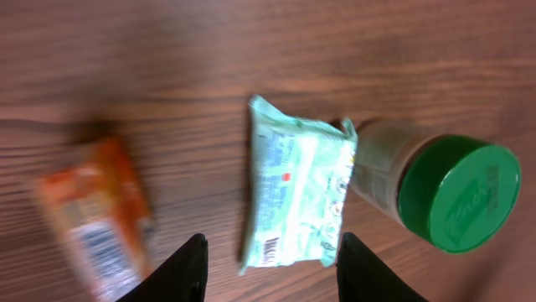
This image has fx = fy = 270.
1. am I lined up on the teal packet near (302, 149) to within 1 cm
(Y/N)
N
2. After a 7 cm push forward along its pointing axis, is the end effector still shy of the green lid? (Y/N)
N
3. For alignment with the green lid, what lateral step should the arm take?
right by 10.3 cm
4. gripper pushed 14 cm where it points... still short of the teal packet? (Y/N)
N
